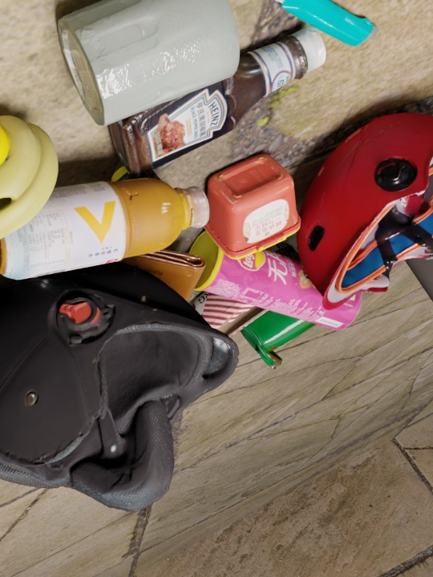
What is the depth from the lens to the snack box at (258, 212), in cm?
77.0
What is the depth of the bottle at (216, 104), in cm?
62.5
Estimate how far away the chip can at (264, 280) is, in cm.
87.0
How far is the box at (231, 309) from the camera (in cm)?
96.9
